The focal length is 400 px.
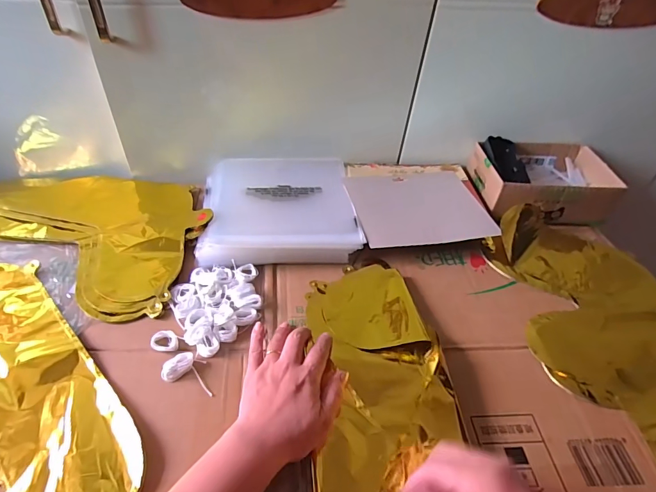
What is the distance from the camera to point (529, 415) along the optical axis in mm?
428

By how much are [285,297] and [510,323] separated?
277mm

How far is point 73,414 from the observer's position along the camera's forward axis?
0.375m

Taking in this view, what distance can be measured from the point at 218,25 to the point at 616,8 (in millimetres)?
562

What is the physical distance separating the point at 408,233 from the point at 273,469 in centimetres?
35.8

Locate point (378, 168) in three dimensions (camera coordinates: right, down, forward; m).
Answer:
(0.084, -0.133, 0.699)

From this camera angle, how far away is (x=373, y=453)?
380 millimetres

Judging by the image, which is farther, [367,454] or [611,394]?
[611,394]

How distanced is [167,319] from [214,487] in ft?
0.737

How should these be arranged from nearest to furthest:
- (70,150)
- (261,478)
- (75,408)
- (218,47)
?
(261,478) → (75,408) → (218,47) → (70,150)

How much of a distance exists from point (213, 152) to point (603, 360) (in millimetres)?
645

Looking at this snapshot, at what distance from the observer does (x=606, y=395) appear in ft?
1.474

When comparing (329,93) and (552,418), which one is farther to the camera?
(329,93)

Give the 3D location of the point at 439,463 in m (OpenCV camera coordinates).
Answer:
(0.082, 0.163, 0.308)

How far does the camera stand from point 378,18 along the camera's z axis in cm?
64.5

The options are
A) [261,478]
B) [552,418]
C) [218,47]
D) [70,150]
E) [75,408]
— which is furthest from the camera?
[70,150]

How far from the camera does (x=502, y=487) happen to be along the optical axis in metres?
0.276

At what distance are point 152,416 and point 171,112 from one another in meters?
0.486

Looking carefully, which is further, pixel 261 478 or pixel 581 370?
pixel 581 370

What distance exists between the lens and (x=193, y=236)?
55.3cm

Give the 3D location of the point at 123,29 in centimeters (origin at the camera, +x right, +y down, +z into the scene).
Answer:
(-27.2, -28.8, 50.8)

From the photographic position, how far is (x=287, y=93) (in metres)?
0.716

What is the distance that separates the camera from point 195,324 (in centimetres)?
45.4
